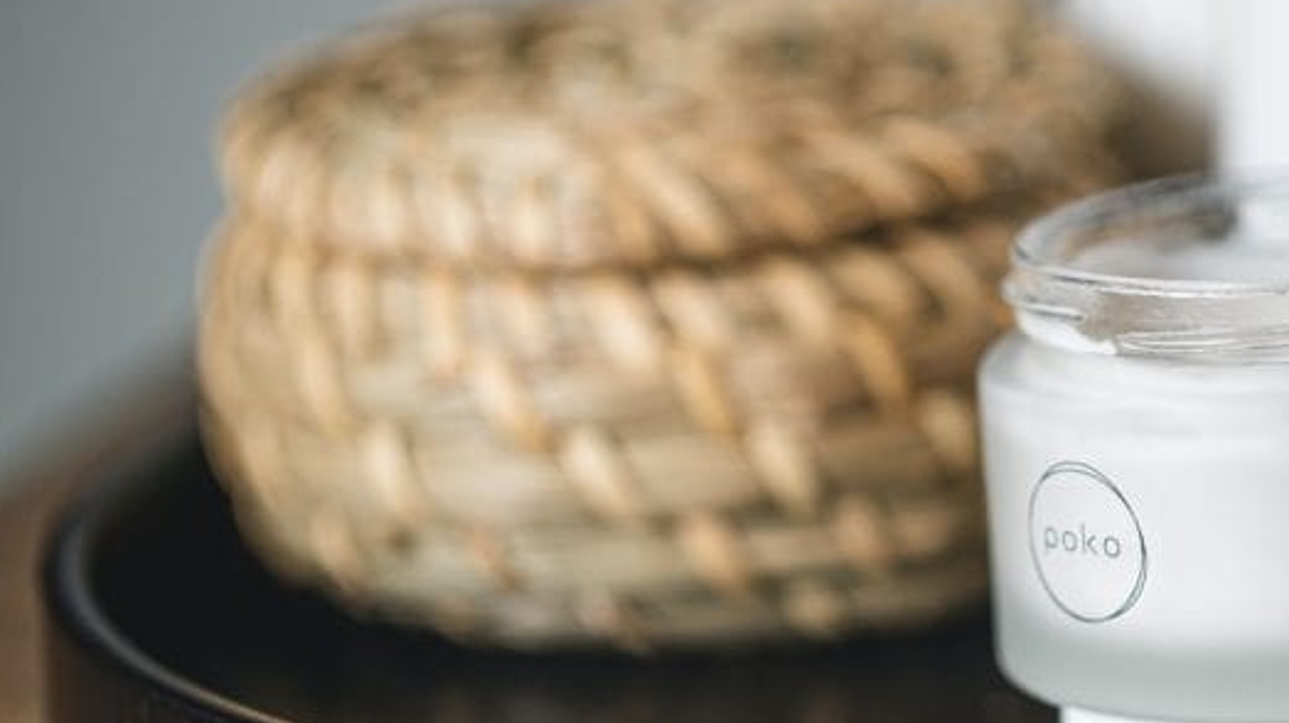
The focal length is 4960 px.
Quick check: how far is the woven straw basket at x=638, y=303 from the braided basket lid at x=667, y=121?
24 mm

